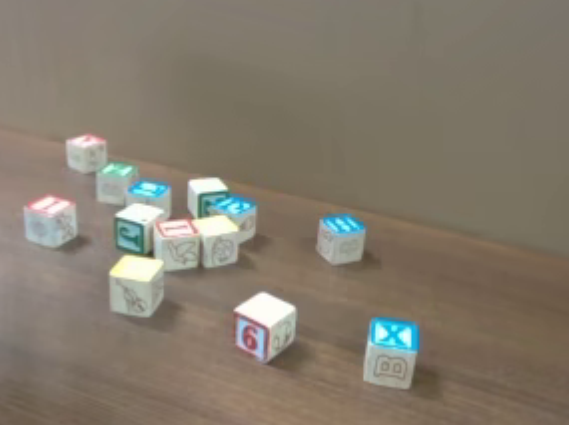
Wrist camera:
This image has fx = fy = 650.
Estimate the cube at pixel (264, 314)'s real width, not how big it looks in the image.
~37 mm
What's the depth to the cube at pixel (264, 314)?
~413 mm
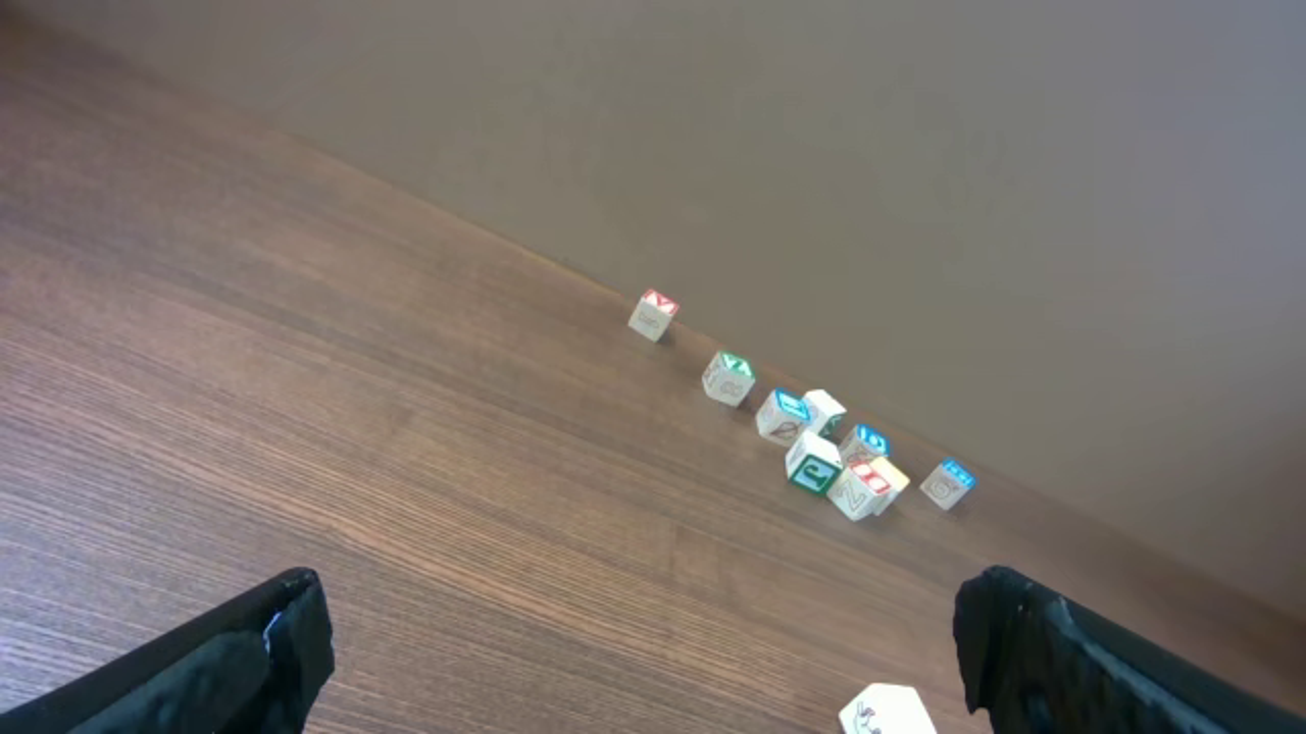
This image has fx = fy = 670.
Estimate the pale cube at pixel (782, 414)'s real width, not how big it looks in the image.
~38 mm
What's the depth to the pale cube at pixel (782, 414)?
~520 mm
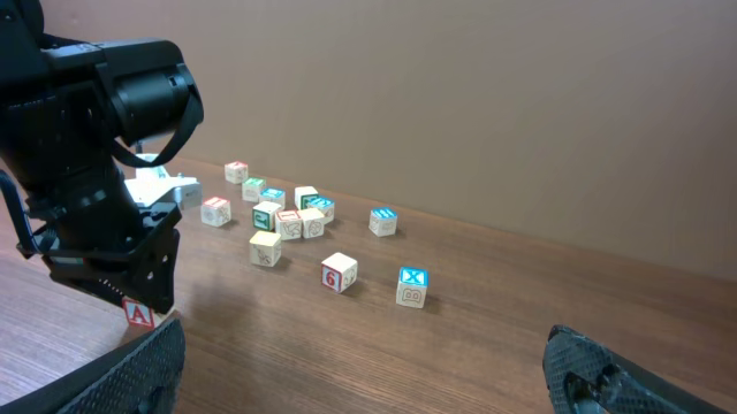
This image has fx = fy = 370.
What's the depth to the cube at pixel (339, 265)?
~413 mm
